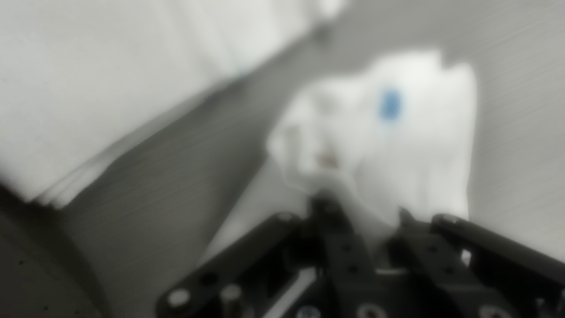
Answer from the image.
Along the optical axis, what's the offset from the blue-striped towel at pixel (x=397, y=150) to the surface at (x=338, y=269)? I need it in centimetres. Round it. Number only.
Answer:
-6
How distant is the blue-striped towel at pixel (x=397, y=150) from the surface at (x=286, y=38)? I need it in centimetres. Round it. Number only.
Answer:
8
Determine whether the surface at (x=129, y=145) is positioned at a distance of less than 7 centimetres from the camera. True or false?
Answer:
False.
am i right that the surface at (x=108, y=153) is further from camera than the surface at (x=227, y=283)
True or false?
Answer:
True.
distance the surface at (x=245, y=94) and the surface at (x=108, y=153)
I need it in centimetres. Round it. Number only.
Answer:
7
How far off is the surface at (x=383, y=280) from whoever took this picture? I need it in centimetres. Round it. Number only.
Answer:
9
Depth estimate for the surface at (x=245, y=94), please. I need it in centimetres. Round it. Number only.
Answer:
17
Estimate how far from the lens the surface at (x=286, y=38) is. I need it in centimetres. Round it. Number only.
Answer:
16
